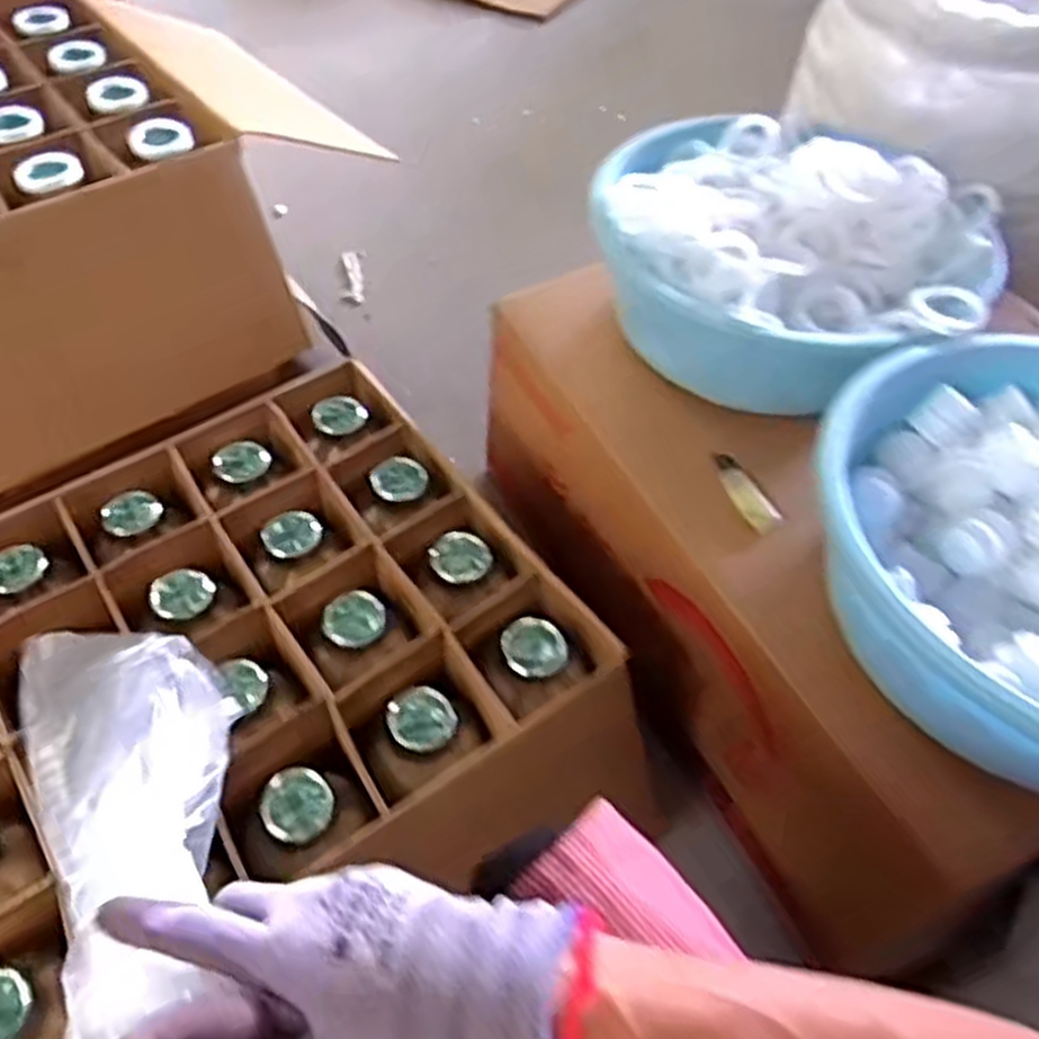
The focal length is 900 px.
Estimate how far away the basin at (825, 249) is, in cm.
88.3
